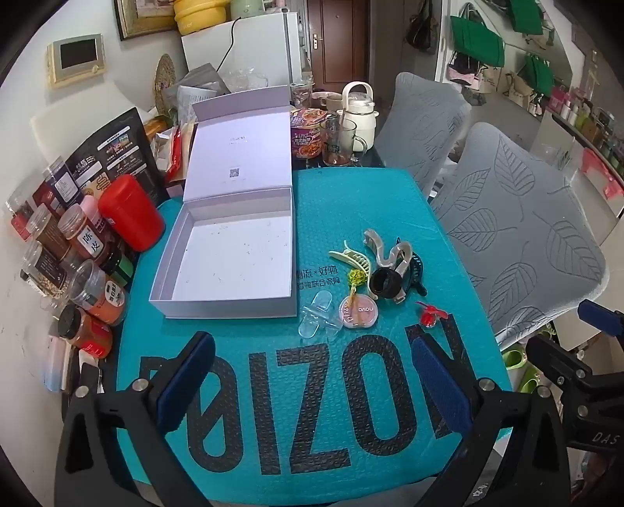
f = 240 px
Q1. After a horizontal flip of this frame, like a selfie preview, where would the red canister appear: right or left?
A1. Right

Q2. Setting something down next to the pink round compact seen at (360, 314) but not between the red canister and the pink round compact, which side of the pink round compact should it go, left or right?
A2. Right

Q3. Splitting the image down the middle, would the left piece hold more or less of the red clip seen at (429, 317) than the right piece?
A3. Less

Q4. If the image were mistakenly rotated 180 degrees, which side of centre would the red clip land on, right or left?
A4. Left

